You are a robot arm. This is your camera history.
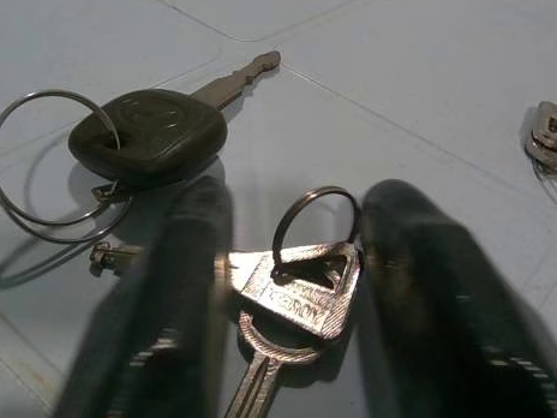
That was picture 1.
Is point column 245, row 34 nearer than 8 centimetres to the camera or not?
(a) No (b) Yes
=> a
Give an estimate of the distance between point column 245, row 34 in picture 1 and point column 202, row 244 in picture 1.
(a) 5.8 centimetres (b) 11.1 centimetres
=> b
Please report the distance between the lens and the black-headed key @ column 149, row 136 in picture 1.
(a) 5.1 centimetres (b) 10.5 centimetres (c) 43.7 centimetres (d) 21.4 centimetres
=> b
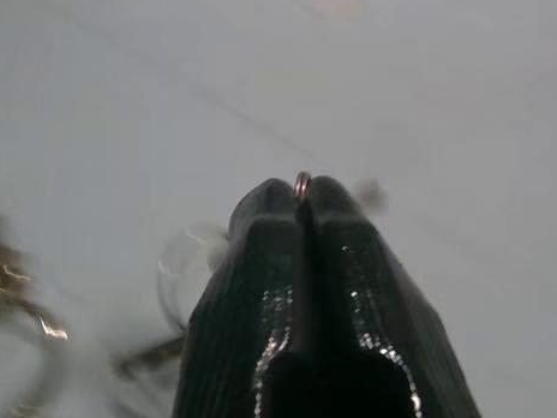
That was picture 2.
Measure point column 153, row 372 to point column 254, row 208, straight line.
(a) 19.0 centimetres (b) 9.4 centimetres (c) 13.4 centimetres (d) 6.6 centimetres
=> d
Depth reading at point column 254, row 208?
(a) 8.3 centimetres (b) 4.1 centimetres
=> a
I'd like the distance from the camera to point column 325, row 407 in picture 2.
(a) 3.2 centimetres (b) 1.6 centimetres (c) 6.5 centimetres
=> c
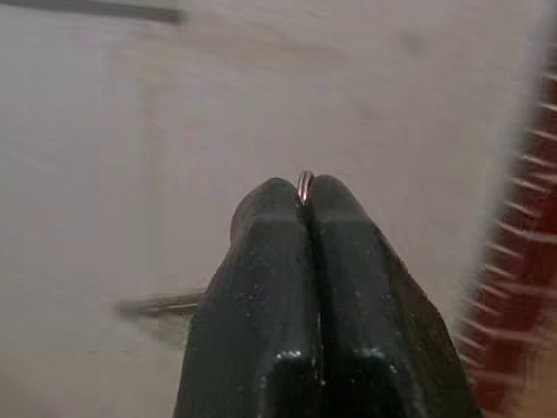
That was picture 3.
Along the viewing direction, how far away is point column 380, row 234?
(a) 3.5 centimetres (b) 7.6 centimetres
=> b
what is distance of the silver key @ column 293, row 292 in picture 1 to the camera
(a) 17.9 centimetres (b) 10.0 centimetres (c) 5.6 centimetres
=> b
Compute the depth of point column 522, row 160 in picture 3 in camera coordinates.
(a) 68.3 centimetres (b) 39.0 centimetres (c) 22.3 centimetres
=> b
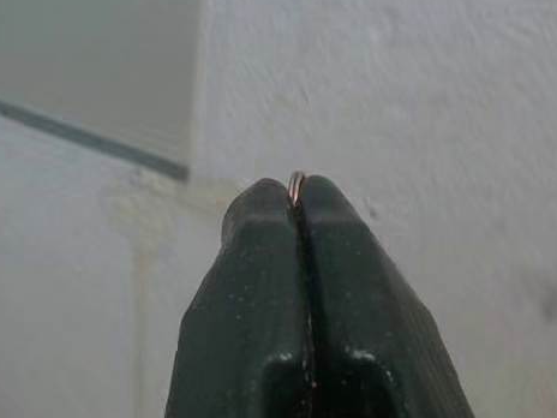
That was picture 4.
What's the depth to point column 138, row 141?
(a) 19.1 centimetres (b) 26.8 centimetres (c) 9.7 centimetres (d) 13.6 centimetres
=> b
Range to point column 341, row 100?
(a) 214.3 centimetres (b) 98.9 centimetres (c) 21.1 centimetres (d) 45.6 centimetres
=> c
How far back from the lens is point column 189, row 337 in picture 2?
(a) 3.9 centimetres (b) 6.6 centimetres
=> b
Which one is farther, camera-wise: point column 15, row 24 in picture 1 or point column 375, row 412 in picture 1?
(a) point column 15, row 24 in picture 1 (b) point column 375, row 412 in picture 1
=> a
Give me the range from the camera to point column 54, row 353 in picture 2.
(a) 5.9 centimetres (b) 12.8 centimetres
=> b
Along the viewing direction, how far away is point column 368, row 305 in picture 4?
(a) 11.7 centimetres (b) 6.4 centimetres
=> b
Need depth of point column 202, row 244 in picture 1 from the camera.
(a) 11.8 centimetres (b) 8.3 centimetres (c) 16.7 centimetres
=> b
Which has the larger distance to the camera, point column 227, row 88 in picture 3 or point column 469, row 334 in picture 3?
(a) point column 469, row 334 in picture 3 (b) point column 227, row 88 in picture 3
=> a
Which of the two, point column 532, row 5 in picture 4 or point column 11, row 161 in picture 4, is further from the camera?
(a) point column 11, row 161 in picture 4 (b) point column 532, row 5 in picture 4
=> a
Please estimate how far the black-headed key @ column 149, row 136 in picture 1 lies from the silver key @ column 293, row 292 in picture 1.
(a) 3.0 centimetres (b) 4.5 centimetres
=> b
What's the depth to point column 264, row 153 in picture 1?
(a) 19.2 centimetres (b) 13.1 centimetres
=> b
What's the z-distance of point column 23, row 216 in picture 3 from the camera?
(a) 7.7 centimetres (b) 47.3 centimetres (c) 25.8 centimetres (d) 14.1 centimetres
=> b
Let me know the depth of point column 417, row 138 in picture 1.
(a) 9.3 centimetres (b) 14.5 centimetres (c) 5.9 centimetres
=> b
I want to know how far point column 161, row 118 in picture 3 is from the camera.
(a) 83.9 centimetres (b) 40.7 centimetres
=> b
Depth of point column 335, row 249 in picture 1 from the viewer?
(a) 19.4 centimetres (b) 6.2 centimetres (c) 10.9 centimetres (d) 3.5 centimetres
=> c
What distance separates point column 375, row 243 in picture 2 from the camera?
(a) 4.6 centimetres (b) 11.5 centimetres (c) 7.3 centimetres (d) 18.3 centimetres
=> c
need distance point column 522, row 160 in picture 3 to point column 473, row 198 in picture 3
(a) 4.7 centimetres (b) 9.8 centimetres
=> a
